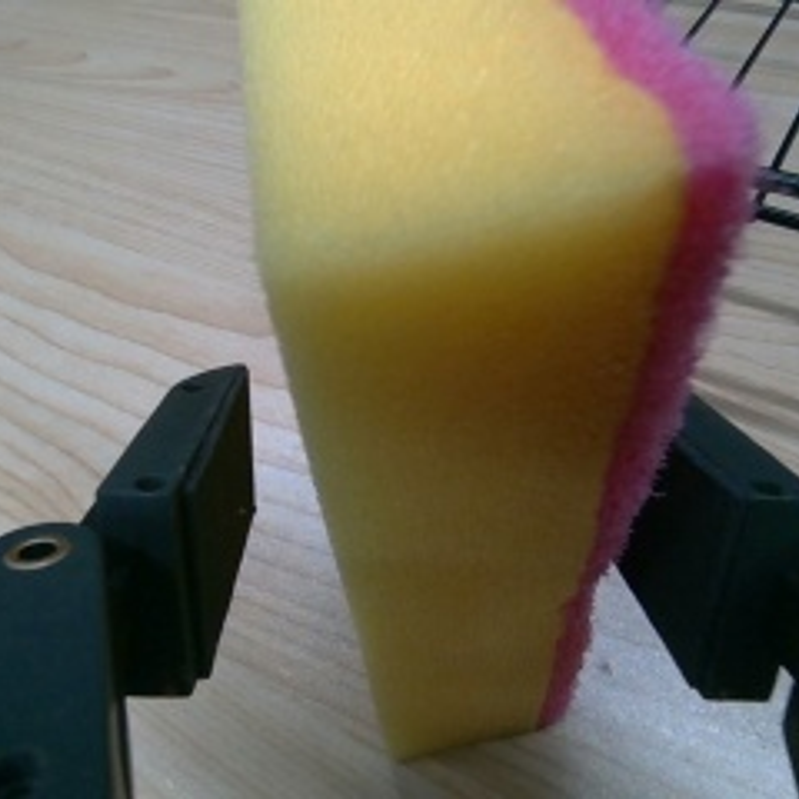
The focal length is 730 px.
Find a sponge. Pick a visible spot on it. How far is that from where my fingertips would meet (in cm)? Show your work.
Where the fingertips would meet: at (422, 441), depth ≈ 11.2 cm
Sponge: at (501, 141), depth ≈ 4.4 cm
Forward = object depth - fingertip depth = 4.4 - 11.2 = -6.8 cm
Right of the fingertips ≈ -0.1 cm
Down from the fingertips ≈ -2.2 cm
Total distance = sqrt(forward^2 + right^2 + down^2) = sqrt((-6.8)^2 + (-0.1)^2 + (-2.2)^2) = 7.1 cm
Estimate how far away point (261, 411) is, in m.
0.17
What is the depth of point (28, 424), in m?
0.18
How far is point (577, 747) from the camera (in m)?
0.12
